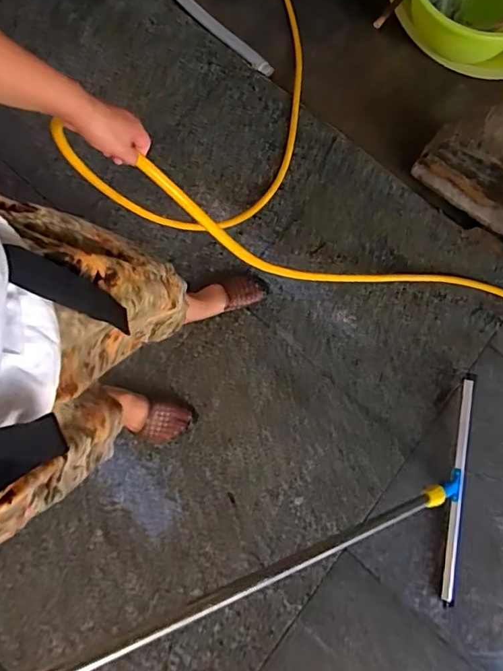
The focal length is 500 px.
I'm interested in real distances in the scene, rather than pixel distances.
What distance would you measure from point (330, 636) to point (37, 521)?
2.287 ft

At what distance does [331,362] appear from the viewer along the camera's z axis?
4.205ft

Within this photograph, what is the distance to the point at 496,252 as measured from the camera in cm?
125.9

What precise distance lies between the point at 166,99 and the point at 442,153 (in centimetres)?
79.1

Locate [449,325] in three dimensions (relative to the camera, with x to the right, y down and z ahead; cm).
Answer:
(51.4, -3.5, 125.1)

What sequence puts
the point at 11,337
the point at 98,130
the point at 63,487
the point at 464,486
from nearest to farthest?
1. the point at 11,337
2. the point at 98,130
3. the point at 63,487
4. the point at 464,486

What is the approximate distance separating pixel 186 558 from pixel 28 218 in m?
0.962

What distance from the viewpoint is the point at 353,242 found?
1294 millimetres

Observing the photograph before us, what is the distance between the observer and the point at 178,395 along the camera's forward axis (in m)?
1.320

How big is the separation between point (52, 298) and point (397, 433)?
38.38 inches

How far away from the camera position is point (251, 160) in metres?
1.343

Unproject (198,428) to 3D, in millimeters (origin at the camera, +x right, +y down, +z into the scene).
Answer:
(-112, 199, 1304)

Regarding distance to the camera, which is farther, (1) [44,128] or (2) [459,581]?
(1) [44,128]

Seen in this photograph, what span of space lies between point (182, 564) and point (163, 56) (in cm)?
133.4

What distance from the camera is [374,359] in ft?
4.157

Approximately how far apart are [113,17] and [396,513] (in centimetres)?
154.4

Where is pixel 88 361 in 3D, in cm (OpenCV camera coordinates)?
(-17.3, 1.7, 59.7)

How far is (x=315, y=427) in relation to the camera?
127.8 centimetres

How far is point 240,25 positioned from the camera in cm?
143.8

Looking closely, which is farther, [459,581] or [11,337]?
[459,581]

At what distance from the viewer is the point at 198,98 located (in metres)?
1.382

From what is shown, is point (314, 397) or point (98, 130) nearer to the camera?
point (98, 130)

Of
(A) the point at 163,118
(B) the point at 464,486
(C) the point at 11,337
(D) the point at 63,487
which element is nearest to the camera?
(C) the point at 11,337
